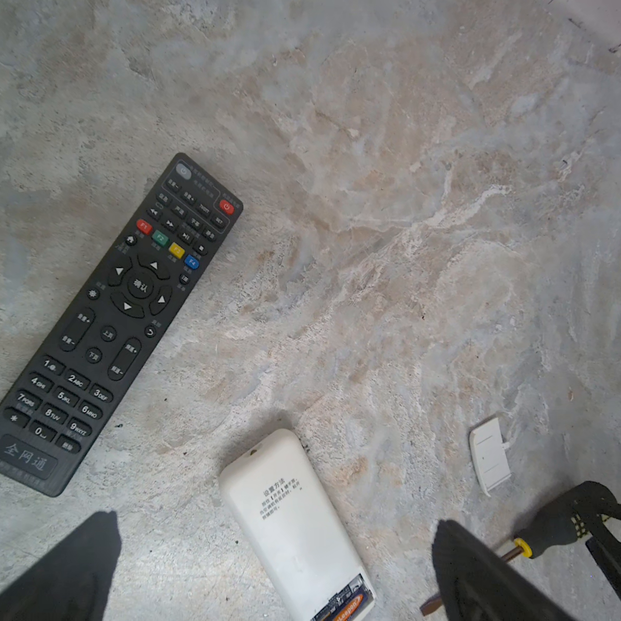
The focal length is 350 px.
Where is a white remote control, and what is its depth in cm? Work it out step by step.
Location: (293, 530)
Opposite edges: (258, 557), (337, 516)
Size in pixels = sqrt((337 - 258)^2 + (557 - 516)^2) = 89 px
Real size: about 5.4 cm
Depth = focal length * real size / size in pixels = 350 * 5.4 / 89 = 21.2 cm
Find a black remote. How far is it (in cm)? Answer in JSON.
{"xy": [105, 323], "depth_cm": 17.8}
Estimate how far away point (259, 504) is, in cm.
20.2
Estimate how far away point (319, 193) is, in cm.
23.5
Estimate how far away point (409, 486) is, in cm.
25.8
